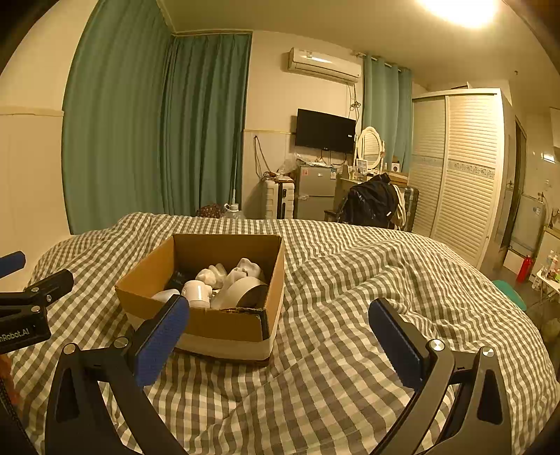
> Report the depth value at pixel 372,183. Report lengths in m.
1.44 metres
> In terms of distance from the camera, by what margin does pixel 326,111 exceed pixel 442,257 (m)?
1.76 metres
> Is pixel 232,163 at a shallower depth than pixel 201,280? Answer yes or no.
no
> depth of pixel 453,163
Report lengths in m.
1.82 metres
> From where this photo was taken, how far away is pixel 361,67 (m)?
2.05 metres
